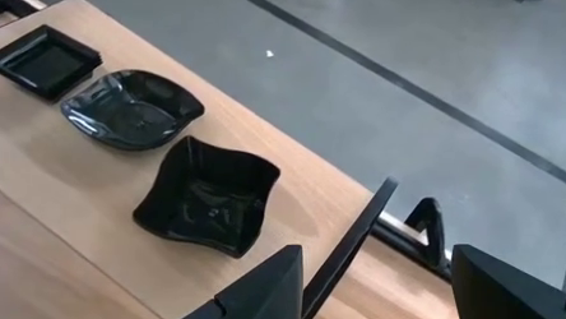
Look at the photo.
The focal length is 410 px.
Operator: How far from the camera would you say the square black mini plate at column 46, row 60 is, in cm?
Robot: 36.8
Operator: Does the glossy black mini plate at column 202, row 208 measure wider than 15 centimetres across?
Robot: no
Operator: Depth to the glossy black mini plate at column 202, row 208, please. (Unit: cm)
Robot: 33.7
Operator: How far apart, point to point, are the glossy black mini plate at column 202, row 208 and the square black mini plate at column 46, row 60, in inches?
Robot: 8.0
